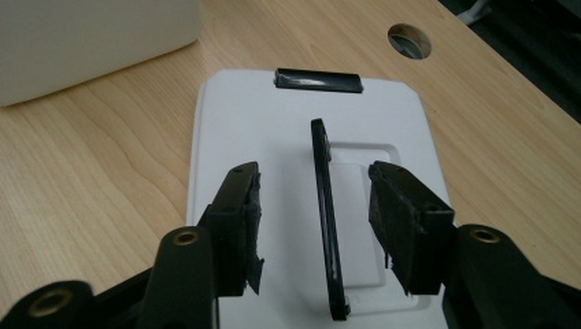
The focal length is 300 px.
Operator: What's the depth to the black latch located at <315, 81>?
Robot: around 8.9 inches
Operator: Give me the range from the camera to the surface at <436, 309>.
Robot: around 6.9 inches
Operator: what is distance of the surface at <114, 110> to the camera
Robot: around 8.6 inches
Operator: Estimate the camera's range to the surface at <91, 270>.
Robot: around 6.9 inches
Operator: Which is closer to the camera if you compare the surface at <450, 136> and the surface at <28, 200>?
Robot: the surface at <28, 200>
